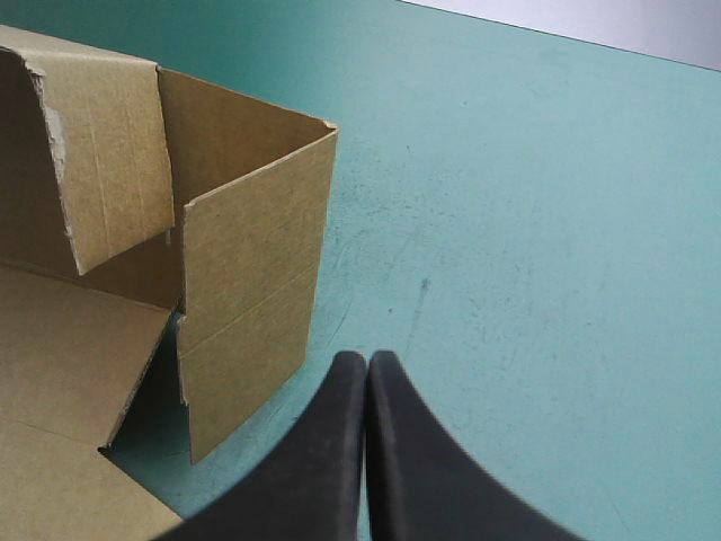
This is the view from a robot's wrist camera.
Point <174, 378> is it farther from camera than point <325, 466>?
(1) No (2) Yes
(2)
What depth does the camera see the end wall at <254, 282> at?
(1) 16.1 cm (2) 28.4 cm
(2)
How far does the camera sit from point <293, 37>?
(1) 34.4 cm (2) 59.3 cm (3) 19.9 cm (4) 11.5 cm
(2)
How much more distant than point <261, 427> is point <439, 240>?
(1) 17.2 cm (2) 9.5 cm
(2)
